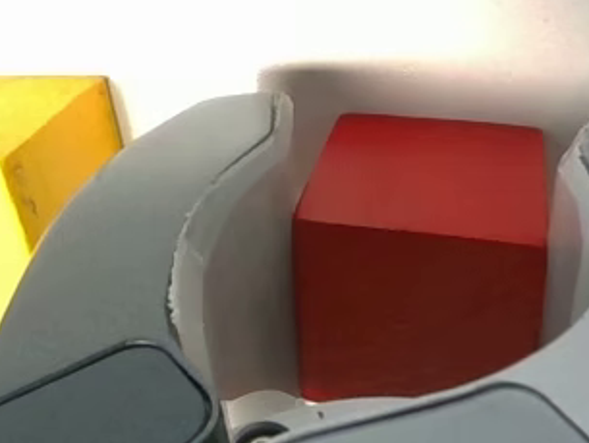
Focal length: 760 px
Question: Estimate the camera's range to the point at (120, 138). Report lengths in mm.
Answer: Approximately 170 mm.

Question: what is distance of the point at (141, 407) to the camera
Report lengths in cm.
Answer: The point at (141, 407) sits about 6.9 cm away.

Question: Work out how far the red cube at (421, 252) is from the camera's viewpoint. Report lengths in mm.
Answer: Looks like 113 mm.

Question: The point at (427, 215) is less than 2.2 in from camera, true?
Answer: No.

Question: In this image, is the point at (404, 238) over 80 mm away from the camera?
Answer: Yes.

